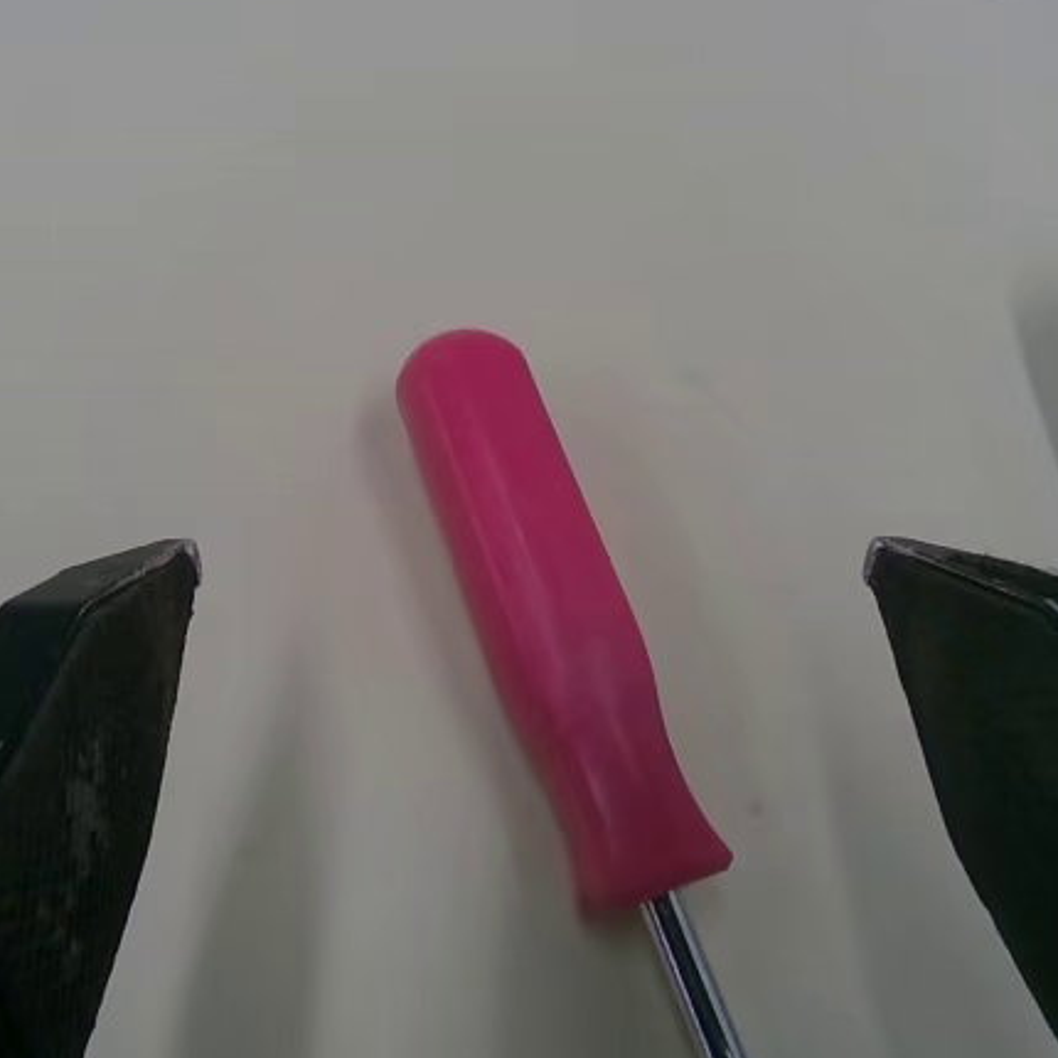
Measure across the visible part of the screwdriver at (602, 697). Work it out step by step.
Actual size ≈ 2.0 cm
Opposite edges: (517, 730), (652, 678)
Apparent size = √((652 - 517)² + (730 - 678)²) = 145 px
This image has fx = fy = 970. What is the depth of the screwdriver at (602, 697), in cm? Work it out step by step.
Distance from the camera = focal length × actual size / apparent size = 970 × 2.0 / 145 = 13.4 cm
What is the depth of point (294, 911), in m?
0.131
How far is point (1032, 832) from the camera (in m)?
0.074
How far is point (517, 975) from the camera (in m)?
0.128
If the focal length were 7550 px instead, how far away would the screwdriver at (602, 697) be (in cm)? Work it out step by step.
Distance from the camera = focal length × actual size / apparent size = 7550 × 2.0 / 145 = 104.1 cm
